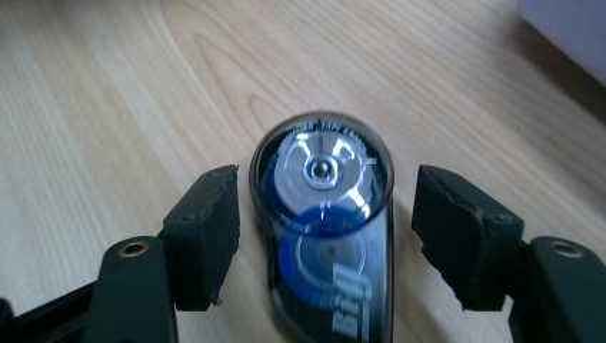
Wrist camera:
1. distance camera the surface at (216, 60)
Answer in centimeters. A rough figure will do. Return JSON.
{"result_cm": 15}
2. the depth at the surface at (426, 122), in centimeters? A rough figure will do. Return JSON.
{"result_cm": 13}
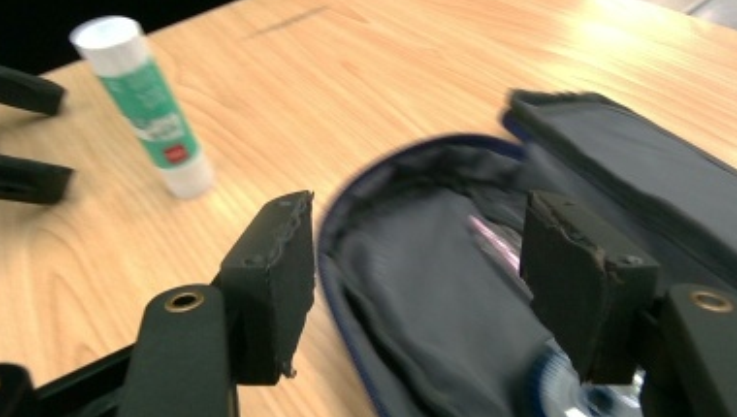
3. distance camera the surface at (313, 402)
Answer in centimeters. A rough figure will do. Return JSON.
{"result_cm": 17}
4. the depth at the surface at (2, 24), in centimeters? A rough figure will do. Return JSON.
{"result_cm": 40}
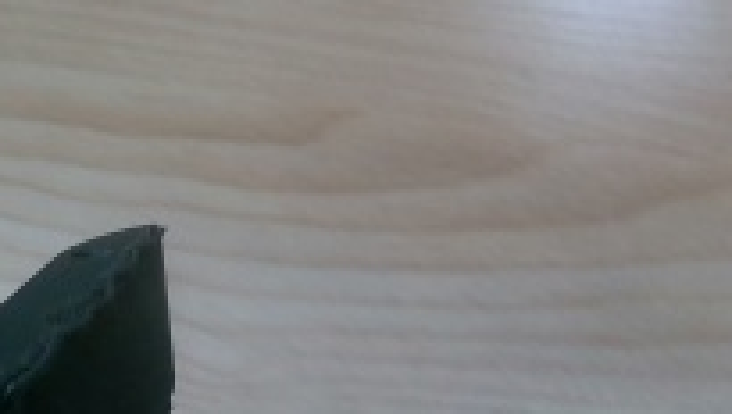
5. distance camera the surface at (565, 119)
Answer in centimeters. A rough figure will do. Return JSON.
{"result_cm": 20}
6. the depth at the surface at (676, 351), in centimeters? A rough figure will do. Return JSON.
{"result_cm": 16}
